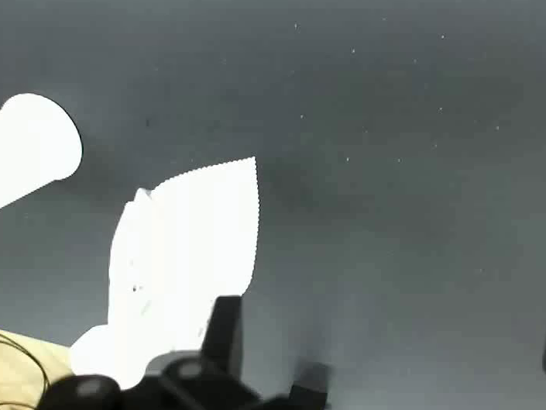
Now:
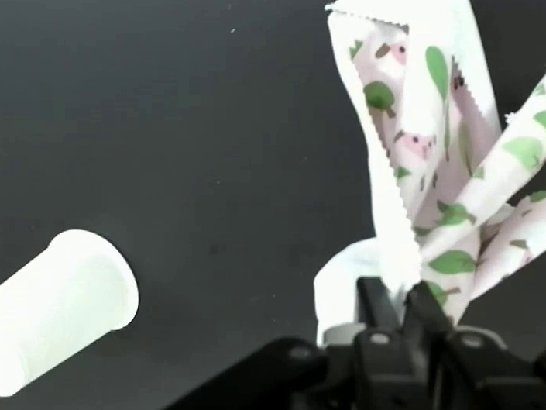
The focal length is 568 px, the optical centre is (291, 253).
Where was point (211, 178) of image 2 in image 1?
[151, 66]
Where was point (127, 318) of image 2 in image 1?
[70, 171]
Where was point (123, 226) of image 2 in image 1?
[75, 95]
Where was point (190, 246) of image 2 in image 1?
[129, 118]
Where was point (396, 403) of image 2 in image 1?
on the gripper
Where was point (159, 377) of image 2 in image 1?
[92, 221]
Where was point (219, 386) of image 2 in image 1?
on the gripper
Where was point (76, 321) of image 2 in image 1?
[36, 166]
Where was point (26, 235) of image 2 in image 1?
out of view
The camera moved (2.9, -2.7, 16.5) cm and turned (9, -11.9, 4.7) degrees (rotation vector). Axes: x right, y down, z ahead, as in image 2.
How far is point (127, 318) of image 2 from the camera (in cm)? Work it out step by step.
Same point in image 1: (70, 171)
Lens distortion: small
Without the rotation = (70, 171) rotated by (-9, 11.9, -4.7) degrees = (197, 276)
Parallax in x = 197 - 127 = 70 px
Pixels from centre = 197 - 291 = -94 px
Depth = (focal length * move right - pixels from centre * move ahead) / parallax = (568 * 2.9 - (-94) * 16.5) / 70 = (1647.2 - (-1551)) / 70 = 3198.2 / 70 = 45.7 cm
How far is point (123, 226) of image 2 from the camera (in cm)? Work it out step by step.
Same point in image 1: (75, 95)
Lens distortion: small
Without the rotation = (75, 95) rotated by (-9, 11.9, -4.7) degrees = (198, 206)
Parallax in x = 198 - 123 = 75 px
Pixels from centre = 198 - 291 = -93 px
Depth = (focal length * move right - pixels from centre * move ahead) / parallax = (568 * 2.9 - (-93) * 16.5) / 75 = (1647.2 - (-1534.5)) / 75 = 3181.7 / 75 = 42.4 cm
